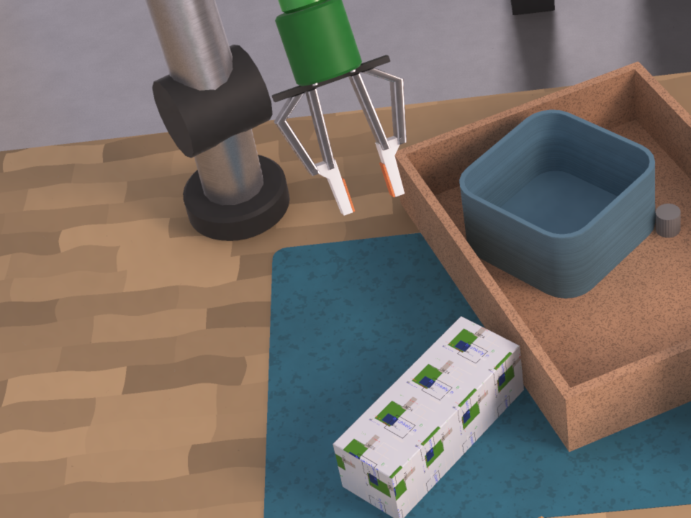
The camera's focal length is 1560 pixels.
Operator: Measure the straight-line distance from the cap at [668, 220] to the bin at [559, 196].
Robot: 13 centimeters
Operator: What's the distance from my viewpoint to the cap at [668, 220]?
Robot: 162 centimeters
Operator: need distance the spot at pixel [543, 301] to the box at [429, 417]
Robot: 24 centimeters
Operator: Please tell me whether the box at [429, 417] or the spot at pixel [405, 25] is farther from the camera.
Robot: the spot at pixel [405, 25]
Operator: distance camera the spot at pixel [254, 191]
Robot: 173 centimeters
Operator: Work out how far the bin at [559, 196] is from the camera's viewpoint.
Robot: 171 centimeters
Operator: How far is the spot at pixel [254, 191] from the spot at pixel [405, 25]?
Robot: 145 centimeters
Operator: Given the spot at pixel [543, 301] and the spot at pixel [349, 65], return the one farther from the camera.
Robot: the spot at pixel [543, 301]
